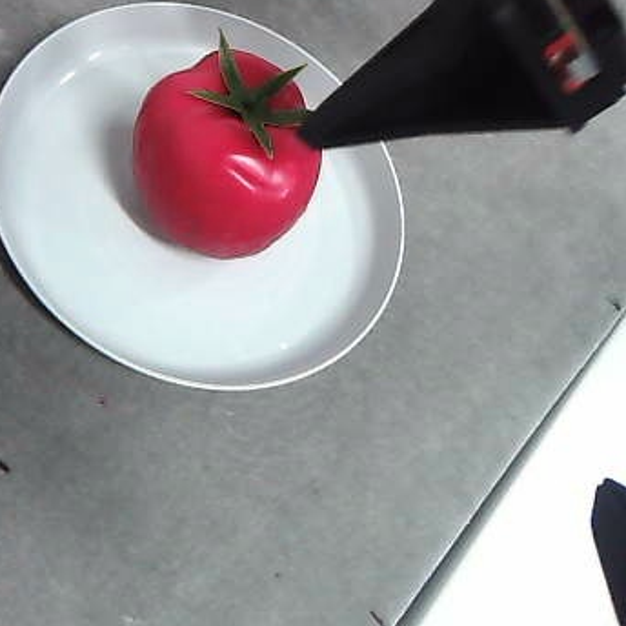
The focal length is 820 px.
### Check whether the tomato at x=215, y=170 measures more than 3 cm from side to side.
yes

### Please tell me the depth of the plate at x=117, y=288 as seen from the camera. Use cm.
approx. 34.2 cm

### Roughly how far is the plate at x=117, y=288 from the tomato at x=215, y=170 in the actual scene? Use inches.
approx. 2.7 in

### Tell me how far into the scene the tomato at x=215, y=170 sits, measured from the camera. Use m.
approx. 0.312 m

